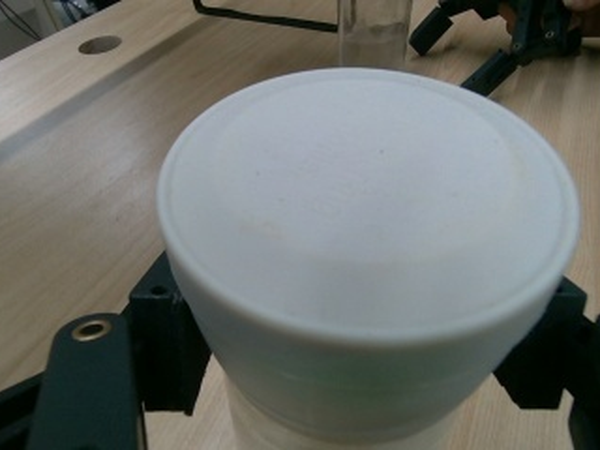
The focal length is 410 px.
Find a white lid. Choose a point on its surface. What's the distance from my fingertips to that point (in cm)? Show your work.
Where the fingertips would meet: at (329, 252), depth: about 11.4 cm
White lid: at (366, 205), depth: about 6.3 cm
Ahead = object depth - fingertip depth = 6.3 - 11.4 = -5.1 cm
Right of the fingertips: about 0.2 cm
Down from the fingertips: about -1.1 cm
Total distance = sqrt(ahead^2 + right^2 + down^2) = sqrt((-5.1)^2 + 0.2^2 + (-1.1)^2) = 5.2 cm
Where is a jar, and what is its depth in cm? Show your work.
Position in the image: (366, 254)
Edge pixels: (169, 258), (569, 258)
Size in the image = 569 - 169 = 400 px
Actual size: about 5.6 cm
Depth = focal length * actual size / size in the image = 410 * 5.6 / 400 = 5.7 cm
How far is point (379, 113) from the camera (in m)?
0.078
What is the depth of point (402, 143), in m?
0.072
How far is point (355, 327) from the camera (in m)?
0.050
